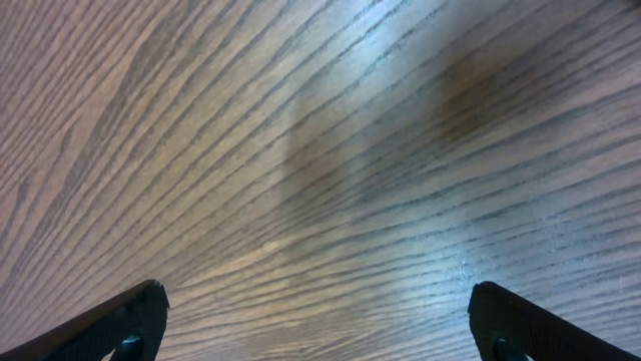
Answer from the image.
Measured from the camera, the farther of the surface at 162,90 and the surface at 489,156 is the surface at 162,90.
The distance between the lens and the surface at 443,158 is one hundred thirty-five millimetres.
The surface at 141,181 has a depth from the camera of one hundred ninety-three millimetres.
